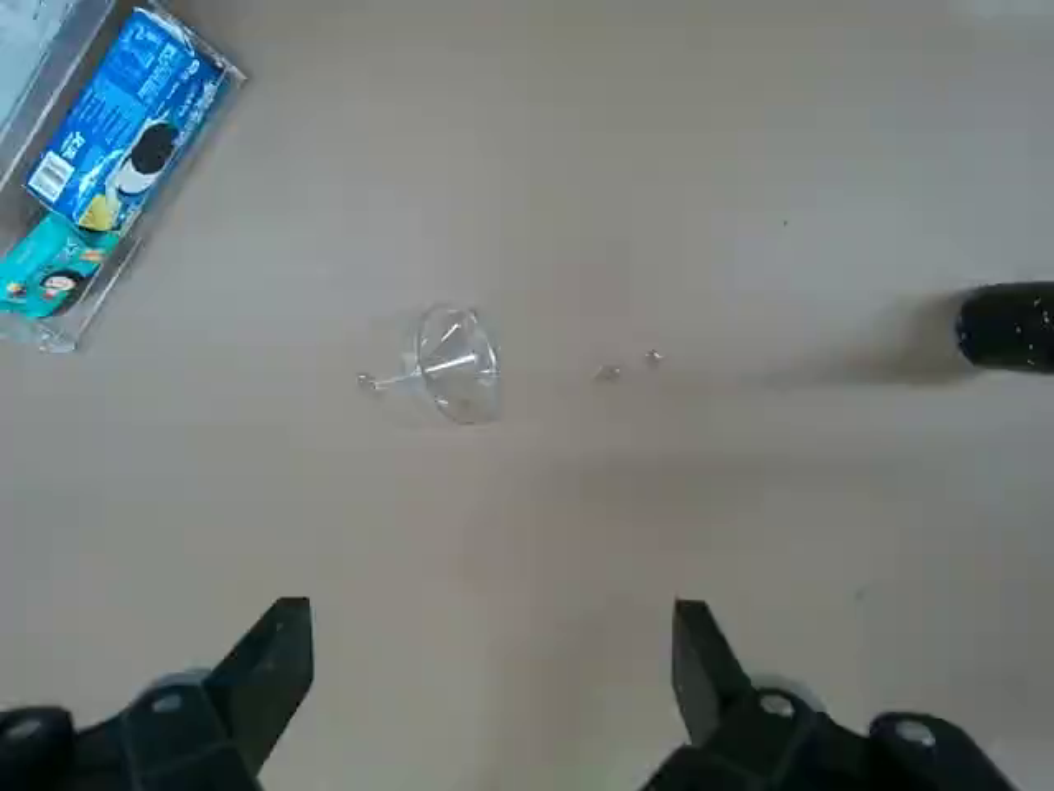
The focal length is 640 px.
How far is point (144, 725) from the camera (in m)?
0.092
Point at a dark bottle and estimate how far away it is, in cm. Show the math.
Position in the image: (1005, 328)
Endpoints: (1004, 284), (1004, 368)
Span in the image = 368 - 284 = 84 px
Real span ≈ 8.1 cm
Distance from the camera = focal length · real span / span in the image = 640 · 8.1 / 84 = 61.7 cm
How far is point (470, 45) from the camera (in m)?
0.586
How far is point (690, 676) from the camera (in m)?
0.126
